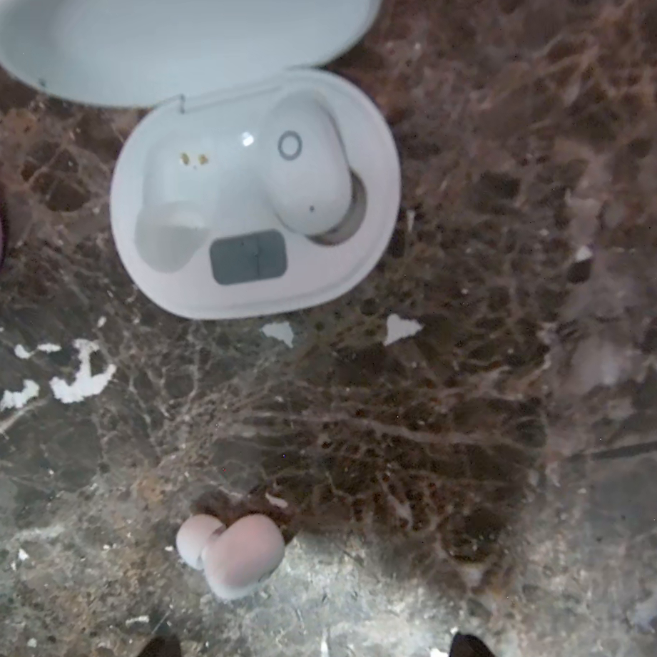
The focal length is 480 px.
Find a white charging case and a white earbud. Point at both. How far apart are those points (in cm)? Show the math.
White charging case: at (194, 31), depth ~ 7.8 cm
White earbud: at (303, 163), depth ~ 8.2 cm
Offset in the image plane ~ 2.5 cm
Depth offset = 8.2 - 7.8 = 0.4 cm
Distance = sqrt(offset in the image plane**2 + depth offset**2) = sqrt(2.5**2 + 0.4**2) = 2.5 cm
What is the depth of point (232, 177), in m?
0.093
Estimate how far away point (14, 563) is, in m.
0.148
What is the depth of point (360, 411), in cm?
11.3
